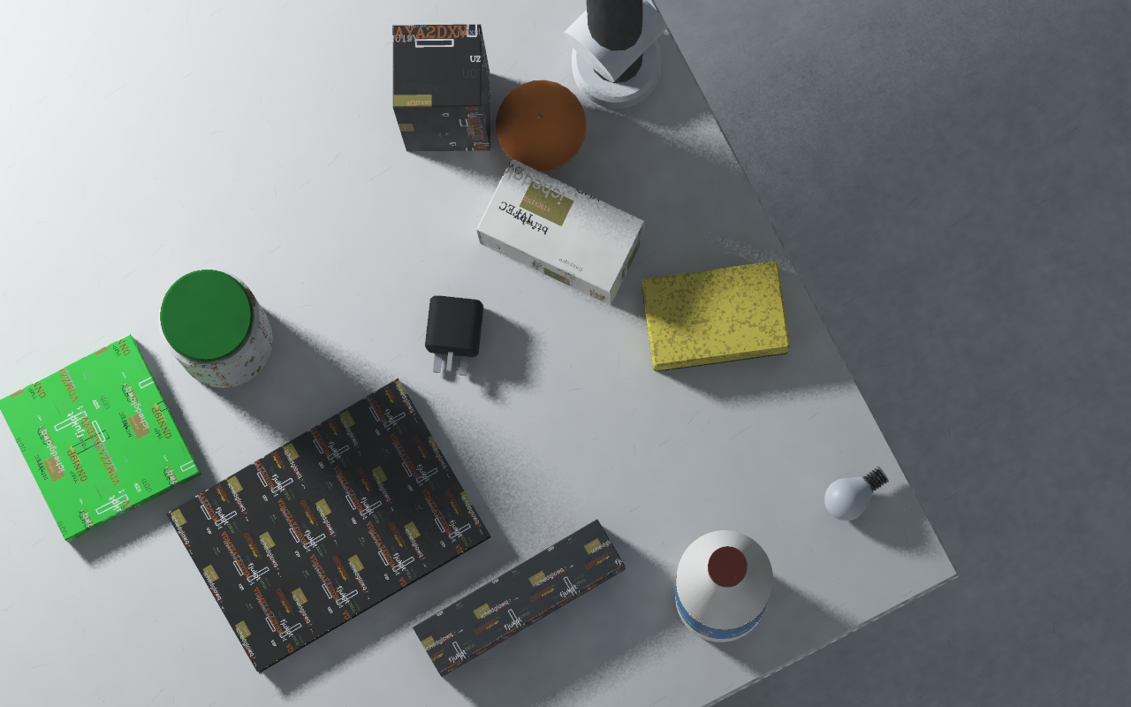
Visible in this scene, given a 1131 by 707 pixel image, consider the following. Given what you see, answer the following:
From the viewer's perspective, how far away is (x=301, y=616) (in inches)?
136.46

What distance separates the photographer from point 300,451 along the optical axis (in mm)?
3485

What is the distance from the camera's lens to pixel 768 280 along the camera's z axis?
3480 millimetres

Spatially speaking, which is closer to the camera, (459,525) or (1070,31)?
(459,525)

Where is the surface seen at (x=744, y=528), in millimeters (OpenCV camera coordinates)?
(149, 146, 3487)

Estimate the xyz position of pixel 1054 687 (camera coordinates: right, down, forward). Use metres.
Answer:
(0.481, 0.328, 4.115)

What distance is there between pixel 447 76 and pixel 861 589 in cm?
55.5

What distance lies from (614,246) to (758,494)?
243mm

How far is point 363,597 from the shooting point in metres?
3.467

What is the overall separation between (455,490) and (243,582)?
192mm

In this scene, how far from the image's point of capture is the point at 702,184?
352.7 centimetres

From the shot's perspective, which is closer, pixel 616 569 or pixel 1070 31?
pixel 616 569

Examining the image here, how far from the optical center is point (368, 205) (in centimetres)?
353.0

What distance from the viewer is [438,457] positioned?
348.2 centimetres

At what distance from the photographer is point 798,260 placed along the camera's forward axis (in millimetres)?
4177

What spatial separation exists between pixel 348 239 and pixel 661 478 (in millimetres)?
332
